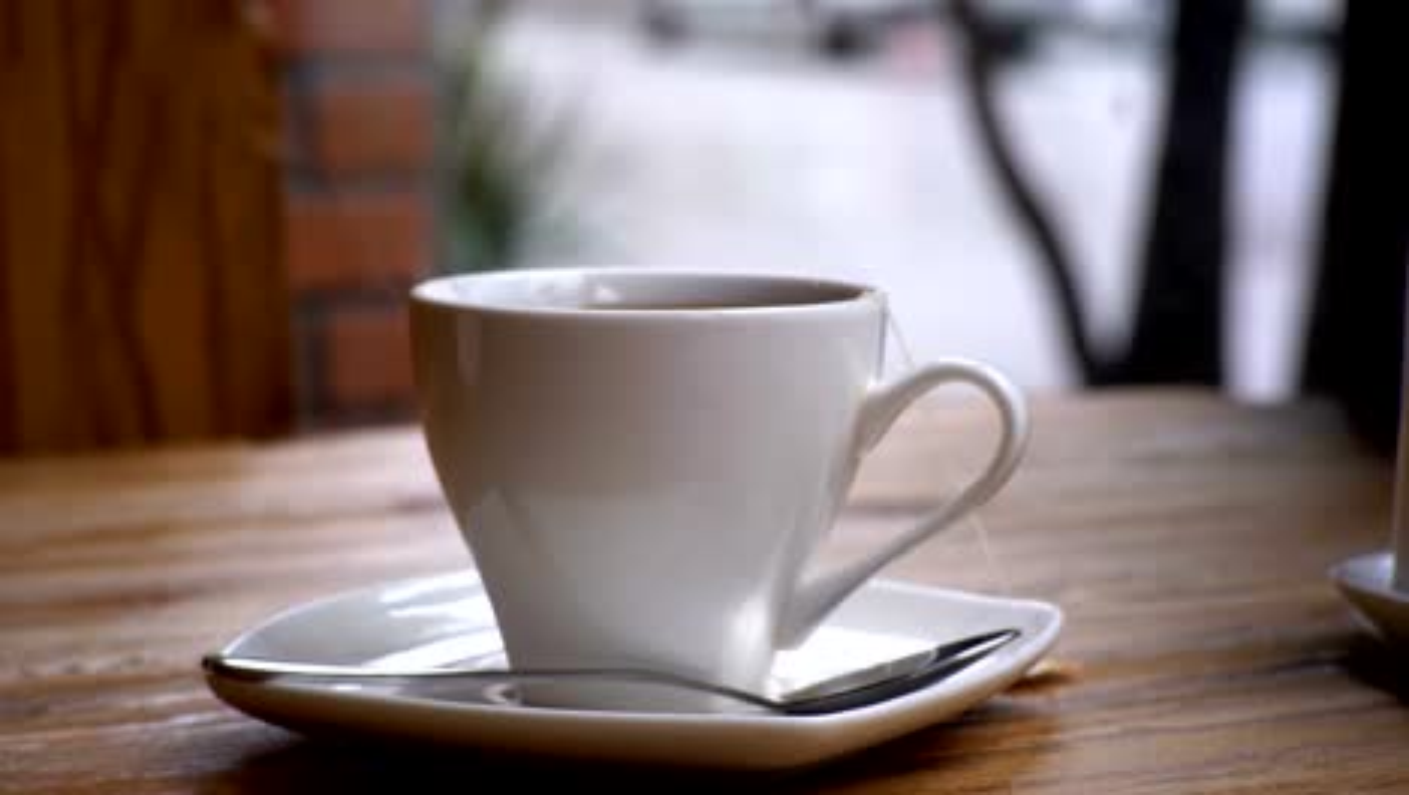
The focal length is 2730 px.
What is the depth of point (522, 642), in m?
0.492
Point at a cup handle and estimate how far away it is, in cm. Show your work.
Location: (931, 522)
Endpoints: (787, 645), (995, 371)
Apparent span = √((995 − 787)² + (645 − 371)²) = 344 px
True span ≈ 6.2 cm
Depth = focal length × true span ÷ apparent span = 2730 × 6.2 ÷ 344 = 49.2 cm
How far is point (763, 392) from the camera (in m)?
0.471
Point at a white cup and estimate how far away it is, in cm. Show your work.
Location: (666, 459)
Endpoints: (426, 435), (1010, 471)
Apparent span = √((1010 − 426)² + (471 − 435)²) = 585 px
True span ≈ 10.2 cm
Depth = focal length × true span ÷ apparent span = 2730 × 10.2 ÷ 585 = 47.6 cm
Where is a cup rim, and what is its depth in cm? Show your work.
Location: (657, 275)
Endpoints: (410, 293), (880, 293)
Apparent span = 880 − 410 = 470 px
True span ≈ 8.7 cm
Depth = focal length × true span ÷ apparent span = 2730 × 8.7 ÷ 470 = 50.5 cm
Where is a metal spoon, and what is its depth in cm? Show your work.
Location: (787, 703)
Endpoints: (209, 673), (1016, 636)
Apparent span = √((1016 − 209)² + (673 − 636)²) = 808 px
True span ≈ 14.6 cm
Depth = focal length × true span ÷ apparent span = 2730 × 14.6 ÷ 808 = 49.3 cm
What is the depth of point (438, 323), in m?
0.479
